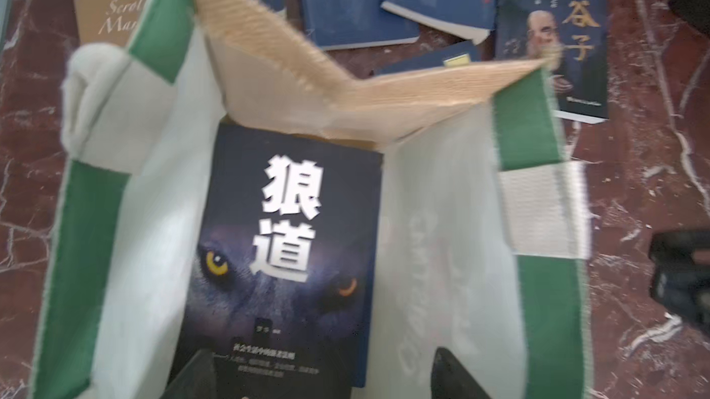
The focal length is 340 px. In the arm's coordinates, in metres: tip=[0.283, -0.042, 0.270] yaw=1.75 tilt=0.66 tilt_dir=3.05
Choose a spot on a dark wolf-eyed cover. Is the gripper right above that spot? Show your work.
Dark wolf-eyed cover: at (284, 246)
Where the gripper would land: (275, 275)
Error right in the image ≈ 0.006 m
Error up in the image ≈ 0.022 m
Image right, in the arm's axes = (cos(yaw), sin(yaw)) = (cos(1.75), sin(1.75)) = (-0.178, 0.984)
Image up, in the arm's axes = (-sin(yaw), cos(yaw)) = (-0.984, -0.178)
Move = error right × image right + error up × image up = 0.006 × (-0.178, 0.984) + 0.022 × (-0.984, -0.178) = (-0.023, 0.002) m
Goal = tip + move = (0.283, -0.042) + (-0.023, 0.002) = (0.260, -0.040) m
Length of the move = √((-0.023)² + 0.002²) = 0.023 m
Lined up (within 0.02 m)? 0.023 ≥ 0.02, so no
